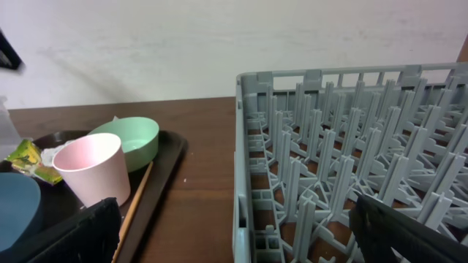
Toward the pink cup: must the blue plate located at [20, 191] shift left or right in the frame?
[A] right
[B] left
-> [A]
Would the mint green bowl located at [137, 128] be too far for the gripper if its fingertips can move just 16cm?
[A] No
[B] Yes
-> [B]
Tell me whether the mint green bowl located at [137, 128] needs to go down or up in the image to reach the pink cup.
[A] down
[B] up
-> [A]
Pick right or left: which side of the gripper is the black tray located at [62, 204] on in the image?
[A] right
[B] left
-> [B]
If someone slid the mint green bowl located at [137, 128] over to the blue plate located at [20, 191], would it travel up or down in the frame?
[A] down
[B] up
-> [A]
